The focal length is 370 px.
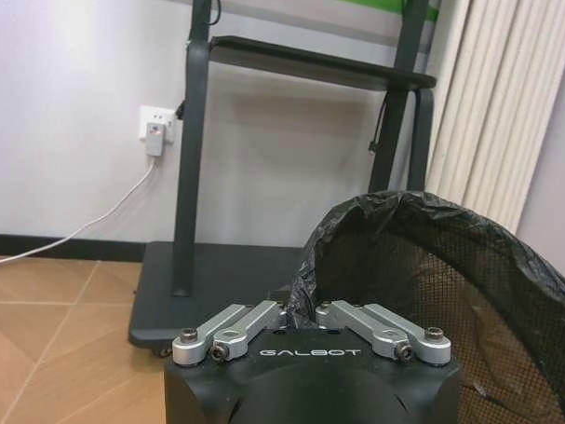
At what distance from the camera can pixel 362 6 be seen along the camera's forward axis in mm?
986

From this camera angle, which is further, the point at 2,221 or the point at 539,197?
the point at 539,197

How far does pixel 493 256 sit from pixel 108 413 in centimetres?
57.4

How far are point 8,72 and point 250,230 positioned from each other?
0.716 m

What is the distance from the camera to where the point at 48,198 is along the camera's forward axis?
0.955 metres

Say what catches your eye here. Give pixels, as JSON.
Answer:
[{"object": "mesh wall", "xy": [437, 273]}]

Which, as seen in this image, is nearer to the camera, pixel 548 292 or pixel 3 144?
pixel 548 292

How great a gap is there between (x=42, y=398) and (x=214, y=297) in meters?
0.323

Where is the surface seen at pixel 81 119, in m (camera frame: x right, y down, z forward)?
(-0.507, -0.233, 0.917)

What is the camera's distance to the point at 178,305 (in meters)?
0.708

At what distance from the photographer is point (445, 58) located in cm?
93.6

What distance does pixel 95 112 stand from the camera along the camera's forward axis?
92.0cm

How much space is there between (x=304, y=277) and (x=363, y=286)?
0.258 feet

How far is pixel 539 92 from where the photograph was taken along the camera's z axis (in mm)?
1004

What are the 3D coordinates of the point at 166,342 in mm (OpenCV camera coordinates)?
(-196, 220, 613)

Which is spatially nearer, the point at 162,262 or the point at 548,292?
the point at 548,292

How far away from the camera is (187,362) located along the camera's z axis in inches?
5.44

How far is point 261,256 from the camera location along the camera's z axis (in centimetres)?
99.5
